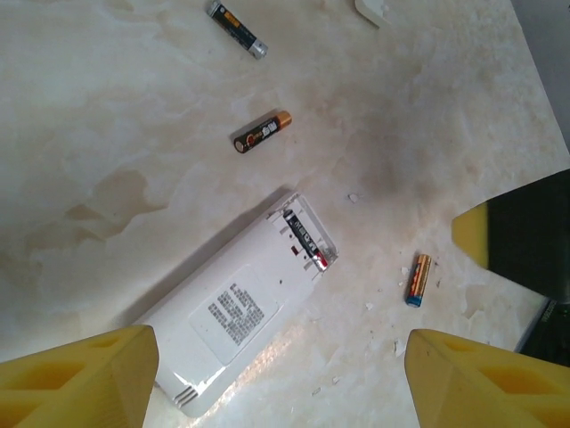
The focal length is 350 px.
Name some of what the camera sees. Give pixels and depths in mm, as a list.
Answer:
- white remote control (233,315): 174 mm

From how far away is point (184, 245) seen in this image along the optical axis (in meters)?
0.185

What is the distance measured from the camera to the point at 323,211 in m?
0.240

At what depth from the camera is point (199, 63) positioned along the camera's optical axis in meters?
0.207

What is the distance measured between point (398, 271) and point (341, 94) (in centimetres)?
14.3

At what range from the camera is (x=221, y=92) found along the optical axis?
21.2cm

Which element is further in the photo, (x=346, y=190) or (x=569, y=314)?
(x=569, y=314)

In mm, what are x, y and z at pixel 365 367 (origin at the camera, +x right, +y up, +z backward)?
(59, -102, -237)

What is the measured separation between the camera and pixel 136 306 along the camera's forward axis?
168 millimetres

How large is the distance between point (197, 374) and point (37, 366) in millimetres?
101

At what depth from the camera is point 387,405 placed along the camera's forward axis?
242 millimetres

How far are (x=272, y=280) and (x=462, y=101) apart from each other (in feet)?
1.008

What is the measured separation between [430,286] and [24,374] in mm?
283

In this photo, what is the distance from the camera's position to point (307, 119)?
24.6 centimetres

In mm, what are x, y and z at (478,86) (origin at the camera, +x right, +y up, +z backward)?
(225, 148, -391)

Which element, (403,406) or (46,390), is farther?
(403,406)

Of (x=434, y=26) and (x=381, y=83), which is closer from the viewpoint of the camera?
(x=381, y=83)

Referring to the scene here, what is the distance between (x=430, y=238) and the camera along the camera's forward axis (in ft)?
0.978
